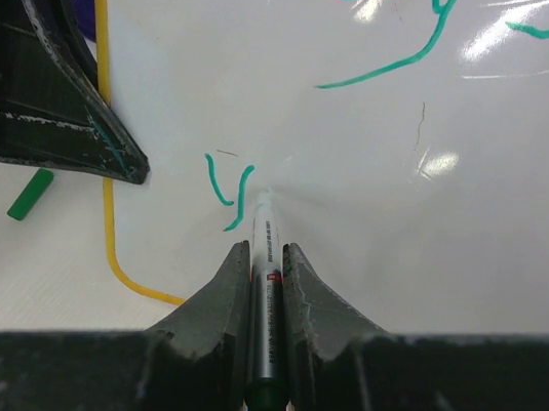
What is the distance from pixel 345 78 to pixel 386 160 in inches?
1.70

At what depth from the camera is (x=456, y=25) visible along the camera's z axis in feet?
0.587

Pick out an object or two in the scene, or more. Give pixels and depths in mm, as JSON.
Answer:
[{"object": "marker", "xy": [263, 236], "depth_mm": 169}]

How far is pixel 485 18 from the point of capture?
17.5cm

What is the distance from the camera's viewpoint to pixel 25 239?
317 mm

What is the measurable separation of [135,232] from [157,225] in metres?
0.016

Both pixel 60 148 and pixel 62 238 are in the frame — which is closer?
pixel 60 148

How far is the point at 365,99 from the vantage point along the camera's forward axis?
201 millimetres

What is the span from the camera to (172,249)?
0.869ft

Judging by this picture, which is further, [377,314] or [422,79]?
[377,314]

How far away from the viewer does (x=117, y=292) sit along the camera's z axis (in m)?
0.298

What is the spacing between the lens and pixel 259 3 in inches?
7.59

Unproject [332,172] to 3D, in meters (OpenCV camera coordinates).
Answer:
(0.029, -0.016, 0.219)

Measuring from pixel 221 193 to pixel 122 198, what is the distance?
62 mm

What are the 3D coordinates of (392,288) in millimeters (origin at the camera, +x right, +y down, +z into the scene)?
(63, 44, 237)

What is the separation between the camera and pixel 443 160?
203 mm

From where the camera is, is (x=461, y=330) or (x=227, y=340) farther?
(x=461, y=330)

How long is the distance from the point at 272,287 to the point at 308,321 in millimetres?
46
